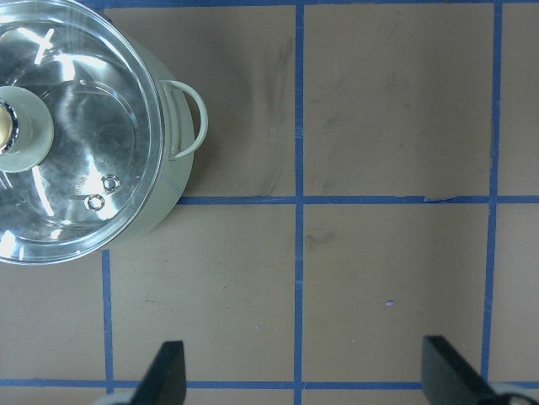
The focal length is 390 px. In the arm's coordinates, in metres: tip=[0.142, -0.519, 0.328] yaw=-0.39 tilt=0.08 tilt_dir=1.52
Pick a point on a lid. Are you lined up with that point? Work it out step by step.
Lid: at (82, 141)
Spot straight below the gripper: (289, 244)
Offset right in the picture: about -0.214 m
Offset up in the picture: about 0.121 m
Picture right, in the arm's axes = (cos(yaw), sin(yaw)) = (cos(-0.39), sin(-0.39)) = (0.925, -0.380)
Picture up, in the arm's axes = (-sin(yaw), cos(yaw)) = (0.380, 0.925)
Move = offset right * picture right + offset up * picture up = -0.214 * (0.925, -0.380) + 0.121 * (0.380, 0.925) = (-0.152, 0.193) m
New position = tip + move = (0.142, -0.519) + (-0.152, 0.193) = (-0.010, -0.326) m
Distance to move = sqrt((-0.152)^2 + 0.193^2) = 0.246 m
Lined up (within 0.02 m)? 0.246 >= 0.02, so no
